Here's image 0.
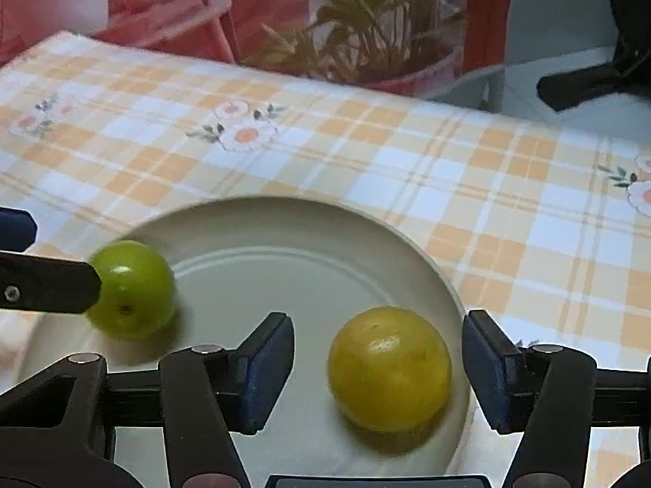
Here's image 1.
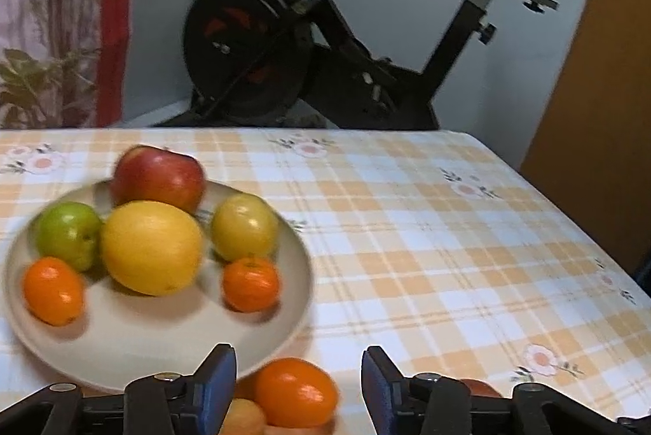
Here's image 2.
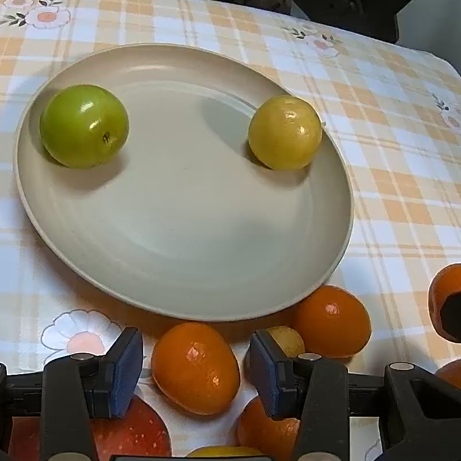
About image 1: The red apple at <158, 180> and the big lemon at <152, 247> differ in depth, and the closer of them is the big lemon.
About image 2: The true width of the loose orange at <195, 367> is 3 centimeters.
